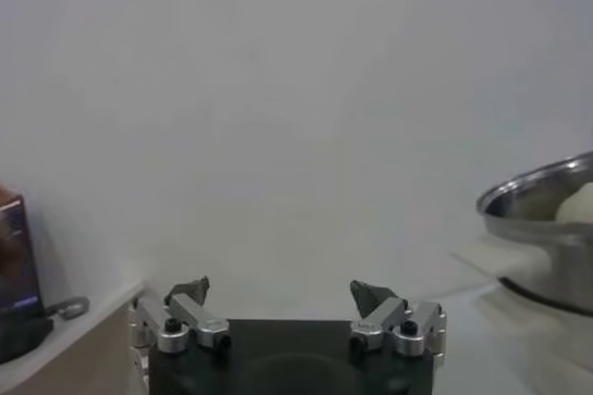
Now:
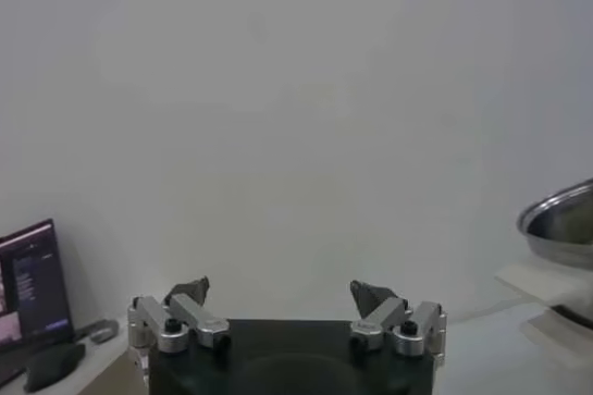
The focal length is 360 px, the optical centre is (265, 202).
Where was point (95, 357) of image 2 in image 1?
[63, 332]
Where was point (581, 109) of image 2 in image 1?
[546, 100]
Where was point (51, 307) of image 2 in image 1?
[20, 285]
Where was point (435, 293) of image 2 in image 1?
[403, 275]
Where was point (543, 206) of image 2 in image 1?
[502, 189]
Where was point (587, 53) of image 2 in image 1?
[553, 46]
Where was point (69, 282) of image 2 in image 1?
[39, 260]
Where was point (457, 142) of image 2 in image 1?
[429, 128]
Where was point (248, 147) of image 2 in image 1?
[224, 127]
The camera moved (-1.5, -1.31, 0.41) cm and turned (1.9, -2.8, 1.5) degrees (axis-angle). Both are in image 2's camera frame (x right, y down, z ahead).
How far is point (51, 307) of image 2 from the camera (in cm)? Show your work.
Match in image 1: (20, 285)
Lens distortion: small
Corrected for the turn = (20, 285) rotated by (-1.9, 2.8, -1.5) degrees = (45, 301)
Disparity in x = 45 - 51 = -6 px, too small to triangulate
Depth by eye: about 74.8 cm
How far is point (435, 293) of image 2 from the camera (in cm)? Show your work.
Match in image 1: (403, 275)
Lens distortion: small
Corrected for the turn = (403, 275) rotated by (-1.9, 2.8, -1.5) degrees = (427, 285)
Disparity in x = 427 - 435 = -8 px, too small to triangulate
Depth by eye: about 64.2 cm
